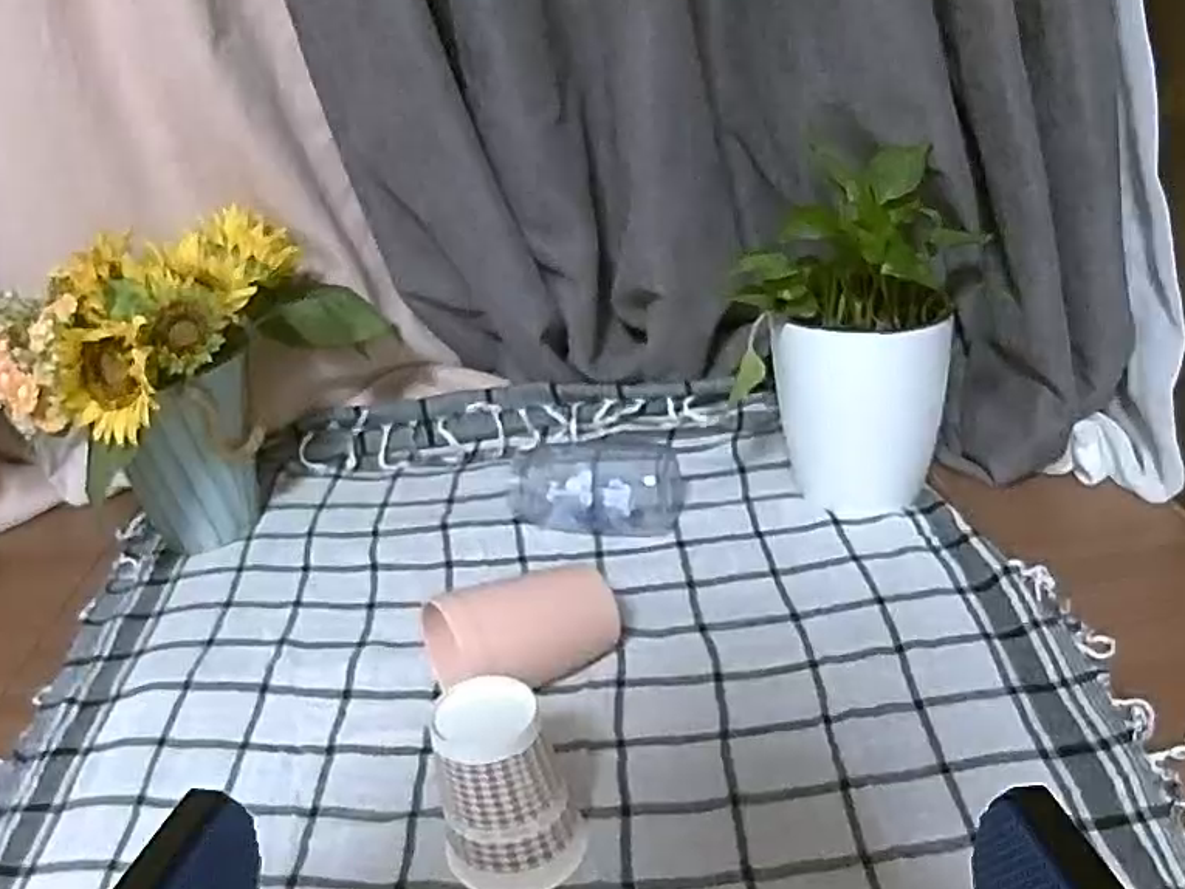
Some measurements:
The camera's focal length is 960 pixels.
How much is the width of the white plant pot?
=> Something like 12.0 cm.
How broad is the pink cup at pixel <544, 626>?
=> About 6.5 cm across.
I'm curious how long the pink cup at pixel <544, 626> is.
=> Looks like 11.9 cm.
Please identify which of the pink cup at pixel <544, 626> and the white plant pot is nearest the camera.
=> Going with the pink cup.
